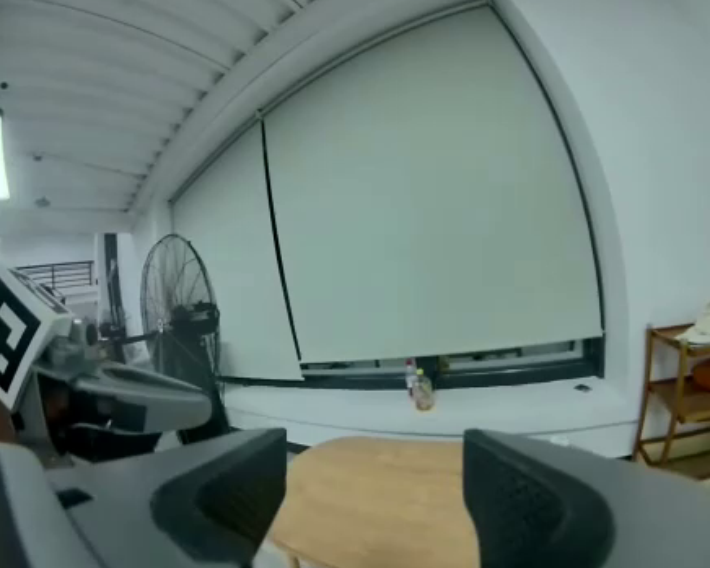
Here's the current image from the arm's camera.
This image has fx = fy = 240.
Out of point (201, 171) and point (513, 393), closest to the camera is point (513, 393).
From where the picture was taken, point (282, 396) is about 1.7 m away.
The z-distance from the camera to point (326, 261) is 1.5 m.
Seen from the camera, point (337, 301) lies at a depth of 1.5 m.
The distance separating point (412, 135) and point (201, 171) is roughly 2.2 m.
Measured from the camera, point (417, 152) is 1.2 m away.
